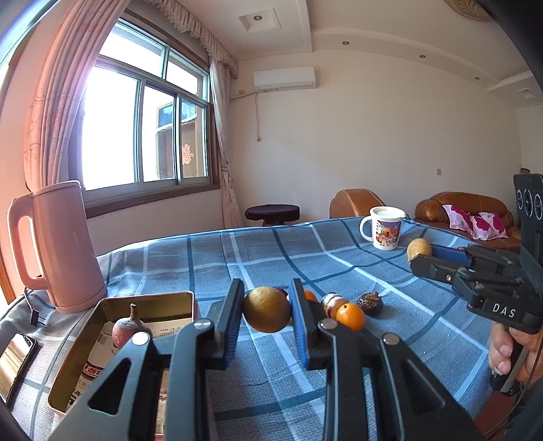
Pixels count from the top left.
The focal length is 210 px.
### distance camera the stem at (x=133, y=310)
Answer in a sentence.
The stem at (x=133, y=310) appears at a camera distance of 19.4 centimetres.

### Let me check the distance from the dark wrinkled fruit at (x=370, y=303) to the round yellow-brown fruit at (x=266, y=315). Answer in a sentence.
The vector from the dark wrinkled fruit at (x=370, y=303) to the round yellow-brown fruit at (x=266, y=315) has a length of 21.6 centimetres.

### Camera-to-round yellow-brown fruit at (x=266, y=315) range? Answer in a sentence.
The round yellow-brown fruit at (x=266, y=315) sits 9.8 centimetres from the camera.

### depth of the open tin at (x=149, y=299)
Answer in a sentence.
The distance between the lens and the open tin at (x=149, y=299) is 24.1 centimetres.

### Please report the distance between the lens and the lidded cartoon mug at (x=385, y=228). Answer in a sentence.
The lidded cartoon mug at (x=385, y=228) sits 45.9 centimetres from the camera.

### Which one is more in the foreground, the spot at pixel (x=317, y=184) or the dark wrinkled fruit at (x=370, y=303)? Answer in a sentence.
Between the dark wrinkled fruit at (x=370, y=303) and the spot at pixel (x=317, y=184), the nearer to the camera turns out to be the dark wrinkled fruit at (x=370, y=303).

### Can you tell how far the spot at pixel (x=171, y=174) is from the camera? Answer in a sentence.
From the viewpoint of this photo, the spot at pixel (x=171, y=174) is 173.9 centimetres away.

### How far is the spot at pixel (x=354, y=114) from me, looking through this camera? Answer in a sentence.
The estimated depth of the spot at pixel (x=354, y=114) from the camera is 214.3 centimetres.

